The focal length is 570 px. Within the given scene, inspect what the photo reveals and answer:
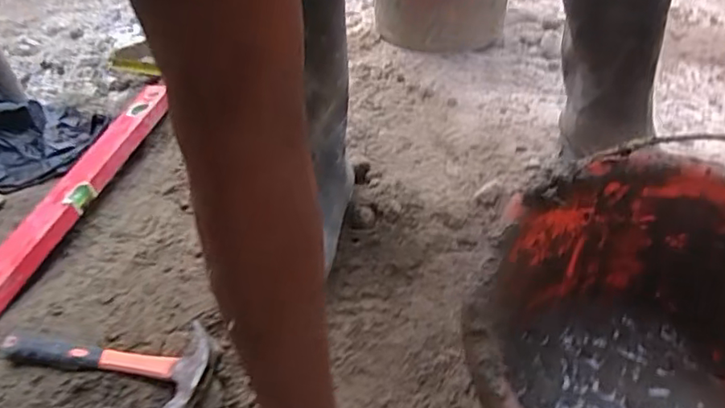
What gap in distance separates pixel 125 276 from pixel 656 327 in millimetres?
637

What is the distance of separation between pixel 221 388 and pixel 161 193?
1.340 feet

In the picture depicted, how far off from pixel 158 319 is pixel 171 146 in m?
0.412

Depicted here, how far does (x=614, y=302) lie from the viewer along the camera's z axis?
572 millimetres

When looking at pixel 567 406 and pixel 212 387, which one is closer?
pixel 567 406

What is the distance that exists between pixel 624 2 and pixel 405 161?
1.241 ft

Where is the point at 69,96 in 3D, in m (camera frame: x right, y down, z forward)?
(-0.577, -0.212, 1.127)

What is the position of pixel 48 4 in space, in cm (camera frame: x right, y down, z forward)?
(-85.6, -54.6, 155.3)

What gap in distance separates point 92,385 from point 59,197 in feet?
1.145

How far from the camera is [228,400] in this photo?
0.607m

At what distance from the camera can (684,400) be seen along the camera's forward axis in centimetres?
51.0

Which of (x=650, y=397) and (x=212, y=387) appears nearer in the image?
(x=650, y=397)

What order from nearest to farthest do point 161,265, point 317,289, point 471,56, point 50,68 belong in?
point 317,289 < point 161,265 < point 471,56 < point 50,68

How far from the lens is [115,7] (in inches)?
58.83

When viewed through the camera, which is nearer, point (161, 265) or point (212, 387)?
point (212, 387)

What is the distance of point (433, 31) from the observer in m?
1.088

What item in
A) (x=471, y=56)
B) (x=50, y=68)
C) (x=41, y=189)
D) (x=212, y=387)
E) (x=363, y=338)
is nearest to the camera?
(x=212, y=387)

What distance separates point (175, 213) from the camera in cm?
86.8

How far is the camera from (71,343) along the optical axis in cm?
66.8

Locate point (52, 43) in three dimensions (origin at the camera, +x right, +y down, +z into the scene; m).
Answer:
(-0.736, -0.384, 1.355)

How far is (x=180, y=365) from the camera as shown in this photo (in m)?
0.601

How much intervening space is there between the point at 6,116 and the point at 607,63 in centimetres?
100.0

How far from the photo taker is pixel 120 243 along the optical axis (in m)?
0.835
